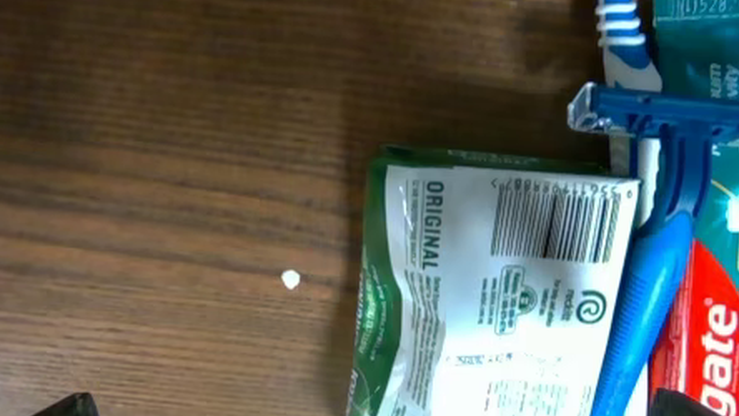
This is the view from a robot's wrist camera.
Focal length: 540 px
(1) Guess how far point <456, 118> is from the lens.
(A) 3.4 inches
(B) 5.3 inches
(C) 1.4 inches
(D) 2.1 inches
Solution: (B)
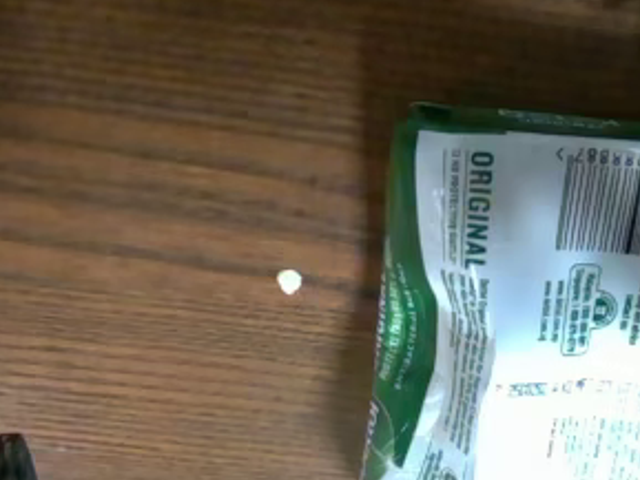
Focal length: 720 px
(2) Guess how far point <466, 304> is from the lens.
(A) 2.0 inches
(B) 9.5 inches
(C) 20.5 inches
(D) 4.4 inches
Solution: (D)
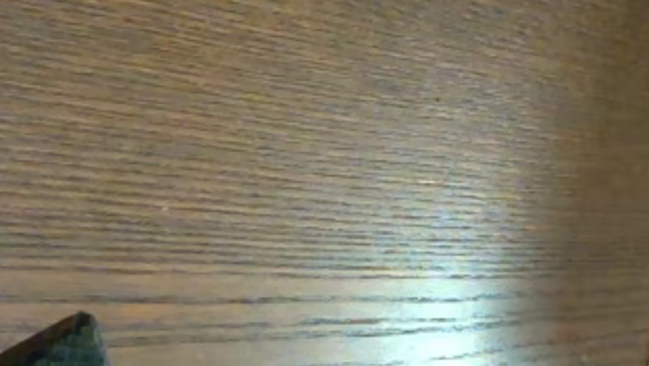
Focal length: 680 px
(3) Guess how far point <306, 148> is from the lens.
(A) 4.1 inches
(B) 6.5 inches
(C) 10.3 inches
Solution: (B)
